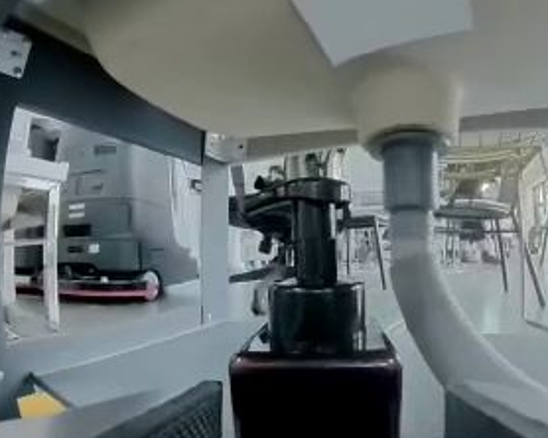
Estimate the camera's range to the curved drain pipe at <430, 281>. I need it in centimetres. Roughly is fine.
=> approximately 16 centimetres
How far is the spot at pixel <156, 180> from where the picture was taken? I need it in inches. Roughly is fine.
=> approximately 60 inches
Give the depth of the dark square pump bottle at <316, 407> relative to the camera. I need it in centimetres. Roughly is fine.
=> approximately 9 centimetres
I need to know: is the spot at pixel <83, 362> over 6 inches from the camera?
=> yes
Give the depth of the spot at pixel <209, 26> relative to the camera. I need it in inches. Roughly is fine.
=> approximately 6 inches
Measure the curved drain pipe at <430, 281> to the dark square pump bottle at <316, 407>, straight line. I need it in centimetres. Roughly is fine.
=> approximately 11 centimetres
